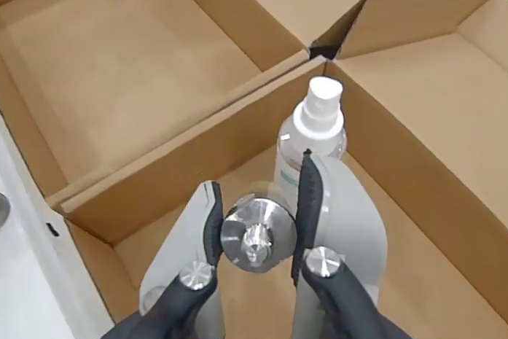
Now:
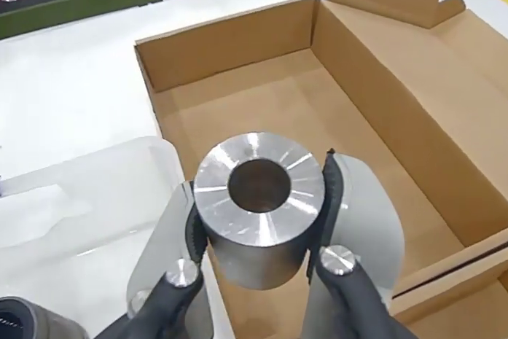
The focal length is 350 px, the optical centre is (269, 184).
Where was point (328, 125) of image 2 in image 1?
[160, 13]
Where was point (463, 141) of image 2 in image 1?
out of view
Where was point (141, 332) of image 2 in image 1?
on the gripper
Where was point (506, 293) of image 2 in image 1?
hidden
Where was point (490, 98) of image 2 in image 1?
out of view
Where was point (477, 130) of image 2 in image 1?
out of view
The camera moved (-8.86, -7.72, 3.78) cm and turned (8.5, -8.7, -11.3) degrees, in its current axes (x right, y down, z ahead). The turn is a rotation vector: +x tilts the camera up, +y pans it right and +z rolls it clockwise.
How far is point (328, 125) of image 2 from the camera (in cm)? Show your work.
In image 1: (160, 13)
Lens distortion: small
Corrected for the turn = (160, 13) rotated by (-8.5, 8.7, 11.3) degrees = (248, 66)
Disparity in x = 248 − 328 = -80 px
Pixels from centre = 248 − 269 = -21 px
Depth = (focal length × move right − pixels from centre × move ahead) ÷ disparity = (350 × (-8.86) − (-21) × 3.78) ÷ (-80) = (-3101 − (-79.38)) ÷ (-80) = -3021.62 ÷ (-80) = 37.8 cm
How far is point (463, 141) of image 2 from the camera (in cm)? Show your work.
In image 1: out of view, so can't triangulate
Depth by eye ≈ 27.3 cm
